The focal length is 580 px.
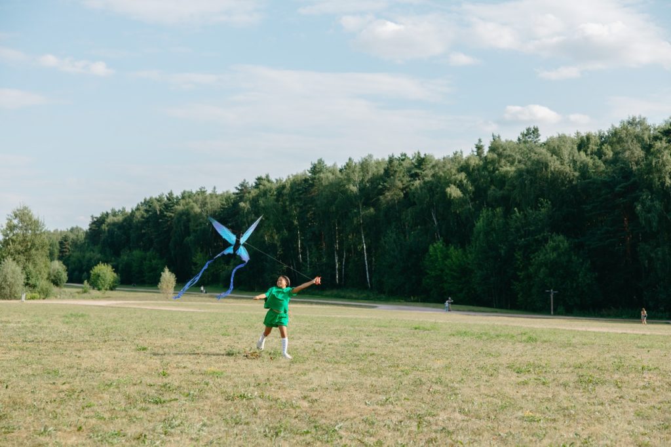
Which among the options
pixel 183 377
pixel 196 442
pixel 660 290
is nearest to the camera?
pixel 196 442

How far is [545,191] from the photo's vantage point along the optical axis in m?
64.3

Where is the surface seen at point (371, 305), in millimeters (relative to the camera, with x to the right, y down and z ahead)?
(4310, 9746, 69188)

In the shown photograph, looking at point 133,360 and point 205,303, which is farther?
point 205,303

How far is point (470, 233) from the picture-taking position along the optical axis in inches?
3017

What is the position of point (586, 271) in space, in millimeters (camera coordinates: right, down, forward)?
(25021, 4808, 58281)

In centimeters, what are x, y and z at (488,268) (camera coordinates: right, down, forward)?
(1790, 525, 6831)

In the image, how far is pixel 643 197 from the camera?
53.8m

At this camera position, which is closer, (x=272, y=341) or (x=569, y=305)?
(x=272, y=341)

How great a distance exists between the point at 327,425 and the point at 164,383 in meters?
4.44

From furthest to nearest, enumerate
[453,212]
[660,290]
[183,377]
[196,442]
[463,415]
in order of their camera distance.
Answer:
1. [453,212]
2. [660,290]
3. [183,377]
4. [463,415]
5. [196,442]

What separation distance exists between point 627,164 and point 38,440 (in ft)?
200

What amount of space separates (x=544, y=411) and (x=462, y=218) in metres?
66.7

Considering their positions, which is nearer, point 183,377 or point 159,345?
point 183,377

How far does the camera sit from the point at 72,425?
31.4ft

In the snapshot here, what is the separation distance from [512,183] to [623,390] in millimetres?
58854

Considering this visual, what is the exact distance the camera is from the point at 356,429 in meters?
9.65

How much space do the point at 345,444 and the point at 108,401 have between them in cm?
490

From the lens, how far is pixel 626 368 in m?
15.3

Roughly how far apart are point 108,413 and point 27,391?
2543mm

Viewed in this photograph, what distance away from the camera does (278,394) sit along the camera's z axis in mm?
11750

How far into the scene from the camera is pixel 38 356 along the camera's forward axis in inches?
631

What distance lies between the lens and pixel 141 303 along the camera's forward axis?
62938 mm
